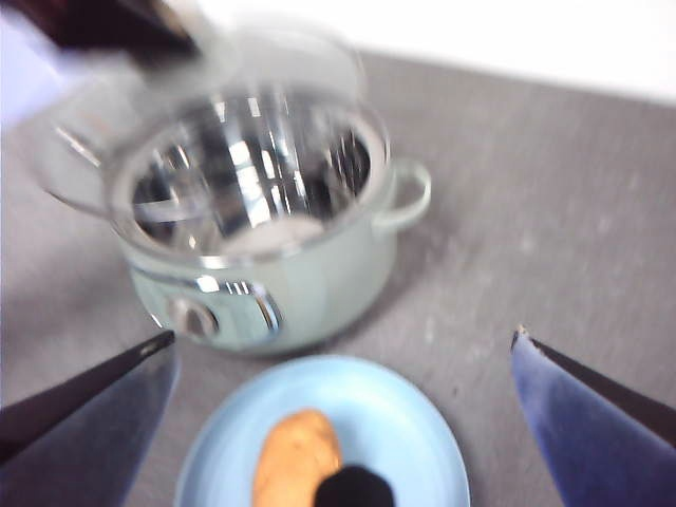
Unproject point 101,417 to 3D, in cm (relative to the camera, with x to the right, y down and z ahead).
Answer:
(-4.8, 3.3, 9.4)

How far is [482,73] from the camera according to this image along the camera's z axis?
736mm

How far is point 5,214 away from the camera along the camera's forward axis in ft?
1.946

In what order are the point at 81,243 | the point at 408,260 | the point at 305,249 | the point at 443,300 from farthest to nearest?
the point at 81,243 → the point at 408,260 → the point at 443,300 → the point at 305,249

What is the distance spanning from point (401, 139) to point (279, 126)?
8.94 inches

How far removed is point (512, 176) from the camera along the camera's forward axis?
0.569 meters

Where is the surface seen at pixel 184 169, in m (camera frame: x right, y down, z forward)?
(-0.151, -0.077, 0.444)

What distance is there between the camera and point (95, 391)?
0.093 meters

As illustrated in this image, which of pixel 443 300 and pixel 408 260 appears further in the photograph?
pixel 408 260

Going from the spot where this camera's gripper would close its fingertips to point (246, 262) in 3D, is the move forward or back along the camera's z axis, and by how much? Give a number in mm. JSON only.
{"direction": "forward", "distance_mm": 195}

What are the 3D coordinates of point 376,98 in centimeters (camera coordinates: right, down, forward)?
(4.5, -22.9, 71.2)

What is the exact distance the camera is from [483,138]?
62.4cm

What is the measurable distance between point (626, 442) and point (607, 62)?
0.703 m

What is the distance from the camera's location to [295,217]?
51.8cm

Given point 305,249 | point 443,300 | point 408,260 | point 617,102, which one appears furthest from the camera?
point 617,102

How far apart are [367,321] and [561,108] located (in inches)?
17.06

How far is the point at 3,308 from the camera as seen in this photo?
489 mm

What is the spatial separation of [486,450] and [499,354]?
85 millimetres

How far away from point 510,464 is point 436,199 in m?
0.297

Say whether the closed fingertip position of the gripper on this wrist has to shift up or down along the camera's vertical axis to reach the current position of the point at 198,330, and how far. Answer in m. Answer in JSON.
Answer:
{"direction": "down", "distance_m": 0.033}

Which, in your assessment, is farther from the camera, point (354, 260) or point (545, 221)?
point (545, 221)

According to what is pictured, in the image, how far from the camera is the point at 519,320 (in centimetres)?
43.4

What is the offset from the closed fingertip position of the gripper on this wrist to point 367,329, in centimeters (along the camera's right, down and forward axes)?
(1.9, 4.6, 30.7)

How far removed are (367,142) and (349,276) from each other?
0.124 metres

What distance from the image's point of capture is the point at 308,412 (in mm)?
333

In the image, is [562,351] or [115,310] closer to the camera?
[562,351]

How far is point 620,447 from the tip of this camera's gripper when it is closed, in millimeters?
69
